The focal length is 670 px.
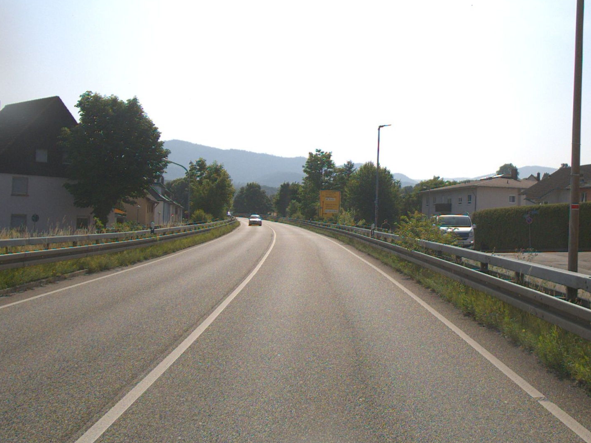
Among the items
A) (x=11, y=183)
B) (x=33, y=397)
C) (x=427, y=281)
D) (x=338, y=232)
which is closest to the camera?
(x=33, y=397)

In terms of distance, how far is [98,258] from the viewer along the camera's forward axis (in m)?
19.6

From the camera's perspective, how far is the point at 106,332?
8.93 m

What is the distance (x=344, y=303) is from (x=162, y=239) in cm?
1781

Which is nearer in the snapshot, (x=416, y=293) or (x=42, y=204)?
(x=416, y=293)

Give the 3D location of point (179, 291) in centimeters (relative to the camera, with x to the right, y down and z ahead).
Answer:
(-233, 135, 1377)

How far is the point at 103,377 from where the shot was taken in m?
6.51

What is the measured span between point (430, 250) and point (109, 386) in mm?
12005

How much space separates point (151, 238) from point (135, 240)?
124 inches

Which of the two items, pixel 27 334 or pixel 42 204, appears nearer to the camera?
pixel 27 334

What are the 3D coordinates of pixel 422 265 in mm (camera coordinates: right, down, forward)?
(3129, 1027, 16387)

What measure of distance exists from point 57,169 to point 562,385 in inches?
2312

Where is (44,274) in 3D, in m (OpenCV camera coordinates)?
(-5.51, 1.10, 15.12)

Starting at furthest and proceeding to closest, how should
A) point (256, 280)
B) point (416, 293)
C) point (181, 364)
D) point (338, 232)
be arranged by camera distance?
point (338, 232) → point (256, 280) → point (416, 293) → point (181, 364)

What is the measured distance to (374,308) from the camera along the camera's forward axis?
11.1 metres

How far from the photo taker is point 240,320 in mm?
9759

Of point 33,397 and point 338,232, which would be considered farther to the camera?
point 338,232

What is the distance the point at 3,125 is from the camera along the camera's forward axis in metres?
62.0

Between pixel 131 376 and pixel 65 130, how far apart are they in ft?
179

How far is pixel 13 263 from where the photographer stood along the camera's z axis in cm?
1386

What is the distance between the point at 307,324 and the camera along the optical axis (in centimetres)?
933

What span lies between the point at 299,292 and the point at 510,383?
25.0ft

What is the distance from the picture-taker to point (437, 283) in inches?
519
